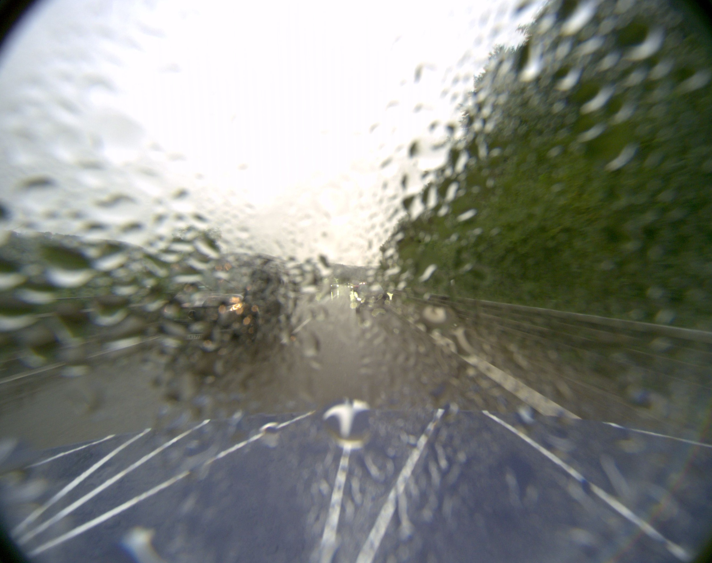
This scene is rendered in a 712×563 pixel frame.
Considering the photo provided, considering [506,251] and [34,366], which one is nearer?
[34,366]

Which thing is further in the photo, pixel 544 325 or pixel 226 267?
pixel 226 267

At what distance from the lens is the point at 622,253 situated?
5.69 m

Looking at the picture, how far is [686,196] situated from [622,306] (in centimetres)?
251

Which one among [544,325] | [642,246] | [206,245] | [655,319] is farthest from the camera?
[206,245]

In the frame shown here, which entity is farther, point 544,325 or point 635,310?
point 635,310

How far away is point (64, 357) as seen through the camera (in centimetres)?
586

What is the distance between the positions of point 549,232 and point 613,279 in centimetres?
256

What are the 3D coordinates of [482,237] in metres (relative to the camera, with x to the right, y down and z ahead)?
(5.50, -2.05, 11.03)

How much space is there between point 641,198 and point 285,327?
10.6m

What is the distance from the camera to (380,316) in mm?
11726

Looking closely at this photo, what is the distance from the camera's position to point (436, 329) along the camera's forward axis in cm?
834

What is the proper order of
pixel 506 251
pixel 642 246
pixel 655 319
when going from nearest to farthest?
1. pixel 655 319
2. pixel 642 246
3. pixel 506 251

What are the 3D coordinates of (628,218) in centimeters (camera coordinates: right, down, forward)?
(625, -152, 577)

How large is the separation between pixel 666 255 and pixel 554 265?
3188 mm

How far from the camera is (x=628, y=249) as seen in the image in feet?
18.4

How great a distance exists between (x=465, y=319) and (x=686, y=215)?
5007mm

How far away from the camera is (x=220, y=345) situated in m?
5.99

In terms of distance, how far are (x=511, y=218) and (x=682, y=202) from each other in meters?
4.18

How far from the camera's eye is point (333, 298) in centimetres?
2426

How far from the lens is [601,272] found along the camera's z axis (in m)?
5.66

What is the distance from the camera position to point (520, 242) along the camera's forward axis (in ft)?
29.2

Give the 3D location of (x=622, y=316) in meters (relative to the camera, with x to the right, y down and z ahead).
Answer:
(5.68, 0.68, 5.36)
